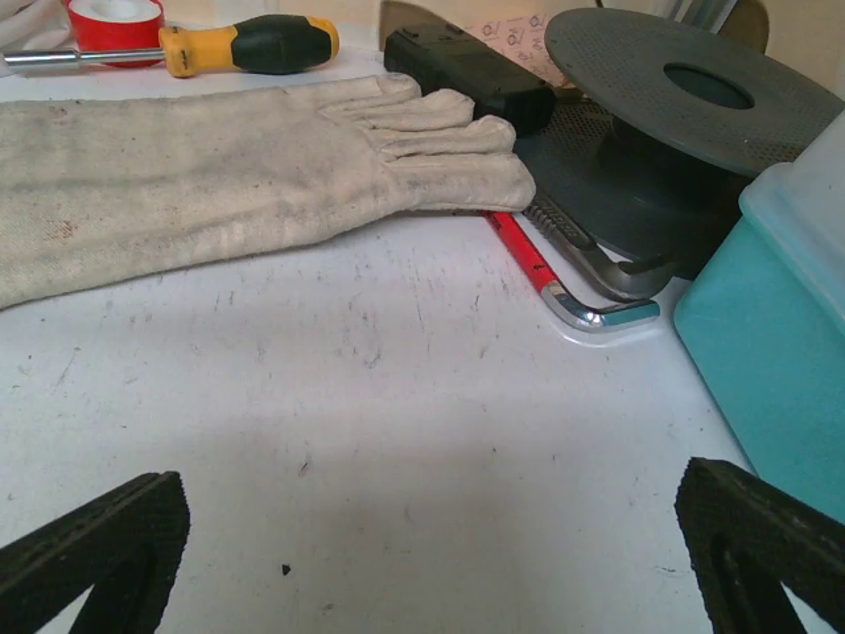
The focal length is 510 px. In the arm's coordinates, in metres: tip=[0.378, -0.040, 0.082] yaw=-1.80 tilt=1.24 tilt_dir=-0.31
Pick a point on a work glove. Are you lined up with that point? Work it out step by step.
Work glove: pixel (198, 159)
Going straight down, the gripper lands at: (369, 596)
Gap right in the picture ≈ -0.097 m
Gap up in the picture ≈ 0.174 m
Picture right, in the arm's axes = (cos(yaw), sin(yaw)) = (cos(-1.80), sin(-1.80)) = (-0.227, -0.974)
Picture up, in the arm's axes = (-sin(yaw), cos(yaw)) = (0.974, -0.227)
Move = gap right * picture right + gap up * picture up = -0.097 * (-0.227, -0.974) + 0.174 * (0.974, -0.227) = (0.191, 0.055) m
New position = tip + move = (0.378, -0.040) + (0.191, 0.055) = (0.569, 0.015) m
Length of the move = sqrt(0.191^2 + 0.055^2) = 0.199 m
Lined up (within 0.02 m)? 0.199 >= 0.02, so no
